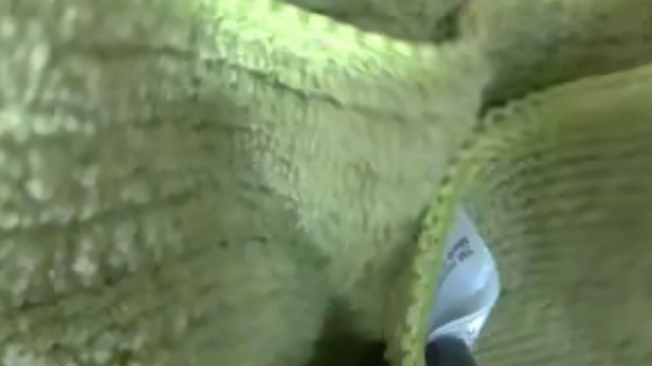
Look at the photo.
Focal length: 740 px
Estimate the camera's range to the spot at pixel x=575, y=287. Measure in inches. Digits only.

3.6

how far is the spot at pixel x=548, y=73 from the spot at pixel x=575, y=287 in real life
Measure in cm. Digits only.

2.7

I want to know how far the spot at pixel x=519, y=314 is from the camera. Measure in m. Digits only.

0.095

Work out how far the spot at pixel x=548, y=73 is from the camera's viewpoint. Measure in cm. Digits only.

8.6

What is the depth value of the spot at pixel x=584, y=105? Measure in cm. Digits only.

8.3

